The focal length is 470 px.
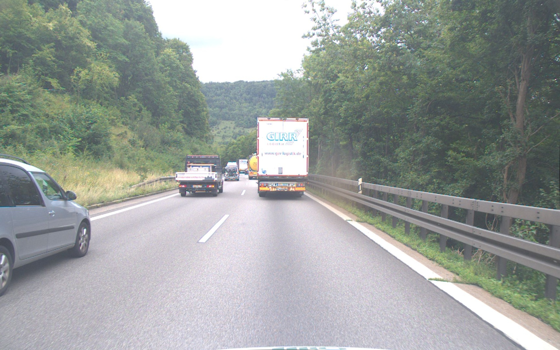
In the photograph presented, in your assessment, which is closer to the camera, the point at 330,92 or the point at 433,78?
the point at 433,78

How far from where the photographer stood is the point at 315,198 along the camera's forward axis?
23.9m

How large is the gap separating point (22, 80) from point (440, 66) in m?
45.6

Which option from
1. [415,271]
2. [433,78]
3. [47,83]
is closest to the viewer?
[415,271]

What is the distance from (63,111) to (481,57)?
4836 cm

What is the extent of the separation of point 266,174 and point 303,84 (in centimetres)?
4697

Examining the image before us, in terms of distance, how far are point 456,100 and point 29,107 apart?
4534cm

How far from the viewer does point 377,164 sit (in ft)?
122

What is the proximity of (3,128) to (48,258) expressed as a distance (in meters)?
40.4

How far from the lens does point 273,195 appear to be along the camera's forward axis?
26133mm

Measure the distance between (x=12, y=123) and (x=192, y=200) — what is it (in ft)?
92.5

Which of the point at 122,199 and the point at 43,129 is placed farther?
the point at 43,129

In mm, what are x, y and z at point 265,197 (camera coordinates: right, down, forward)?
(-1028, 1260, 24869)

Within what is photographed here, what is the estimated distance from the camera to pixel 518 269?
745cm

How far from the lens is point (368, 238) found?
1089cm

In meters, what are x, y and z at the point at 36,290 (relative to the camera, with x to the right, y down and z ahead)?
(-3.10, 1.41, 5.88)

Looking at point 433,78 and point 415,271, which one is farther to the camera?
point 433,78

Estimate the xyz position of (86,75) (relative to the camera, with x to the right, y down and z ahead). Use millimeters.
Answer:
(-24872, -11565, 59087)

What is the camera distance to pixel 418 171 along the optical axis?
2169 centimetres

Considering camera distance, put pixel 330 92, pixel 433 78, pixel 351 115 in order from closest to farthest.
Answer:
pixel 433 78, pixel 351 115, pixel 330 92

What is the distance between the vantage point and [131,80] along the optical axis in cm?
7899

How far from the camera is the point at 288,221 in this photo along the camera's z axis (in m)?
14.0

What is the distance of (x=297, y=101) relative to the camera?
69106 mm
